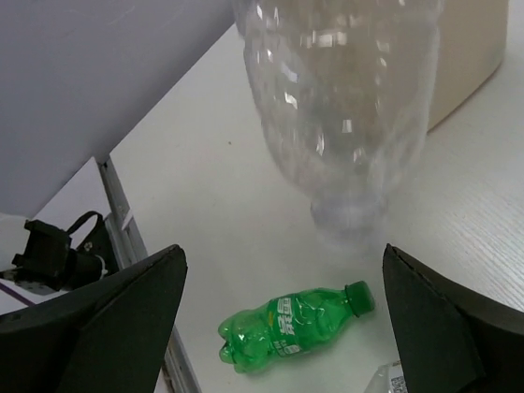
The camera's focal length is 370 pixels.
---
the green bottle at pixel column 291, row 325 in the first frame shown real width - 6 cm
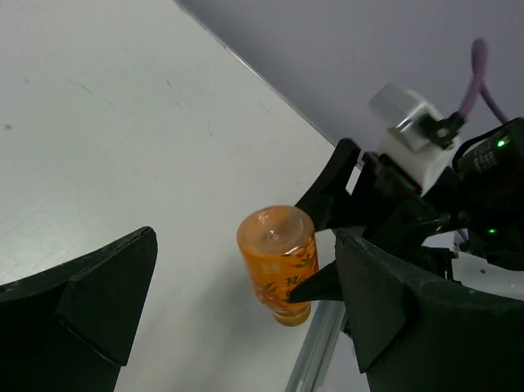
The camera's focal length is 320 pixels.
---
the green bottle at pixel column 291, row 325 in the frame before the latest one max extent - 16 cm
